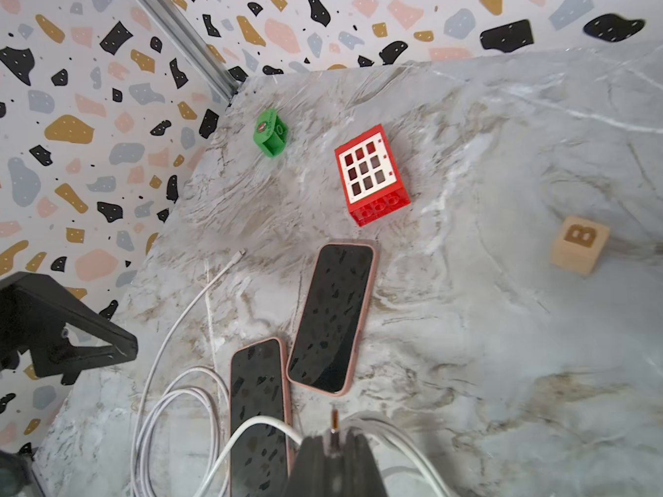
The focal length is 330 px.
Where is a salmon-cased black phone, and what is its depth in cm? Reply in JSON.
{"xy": [259, 382], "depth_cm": 35.6}
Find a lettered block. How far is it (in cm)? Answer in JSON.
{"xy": [583, 235], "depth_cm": 25.1}
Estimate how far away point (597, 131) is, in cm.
30.4
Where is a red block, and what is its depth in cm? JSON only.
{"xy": [373, 186], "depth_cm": 35.7}
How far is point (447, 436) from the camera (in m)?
0.268
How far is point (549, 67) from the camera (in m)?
0.351
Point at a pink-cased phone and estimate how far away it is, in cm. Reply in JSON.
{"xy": [350, 368], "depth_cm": 31.9}
